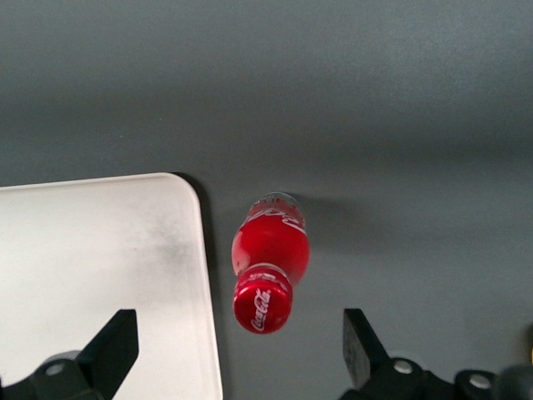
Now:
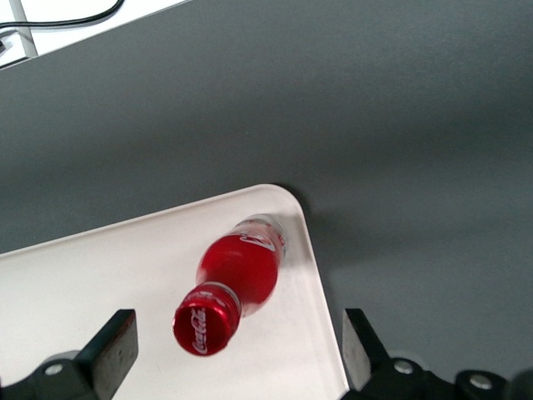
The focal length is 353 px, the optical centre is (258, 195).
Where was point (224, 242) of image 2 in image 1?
moved
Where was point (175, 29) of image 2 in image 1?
[102, 0]
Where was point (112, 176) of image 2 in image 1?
[21, 139]
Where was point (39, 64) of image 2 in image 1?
out of view
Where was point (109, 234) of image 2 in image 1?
[12, 196]
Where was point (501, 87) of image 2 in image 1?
[403, 123]
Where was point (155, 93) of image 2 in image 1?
[73, 63]
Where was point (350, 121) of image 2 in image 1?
[260, 128]
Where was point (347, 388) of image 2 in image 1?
[219, 370]
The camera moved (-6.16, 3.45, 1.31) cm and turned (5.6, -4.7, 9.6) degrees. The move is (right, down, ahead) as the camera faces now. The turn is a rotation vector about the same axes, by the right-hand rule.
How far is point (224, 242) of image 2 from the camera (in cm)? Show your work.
Match in image 1: it moved, so can't triangulate
Estimated depth ≈ 22.9 cm
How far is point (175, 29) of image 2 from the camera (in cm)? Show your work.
Match in image 1: (102, 0)
Lens distortion: small
With the camera's turn undone = (102, 0) rotated by (-5.6, 4.7, -9.6) degrees = (116, 72)
Shift in x = 116 − 175 = -59 px
Pixels from centre = 116 − 258 = -142 px
Depth = (focal length × move right − pixels from centre × move ahead) / shift = (353 × (-6.16) − (-142) × 1.31) / (-59) = (-2174.48 − (-186.02)) / (-59) = -1988.46 / (-59) = 33.7 cm
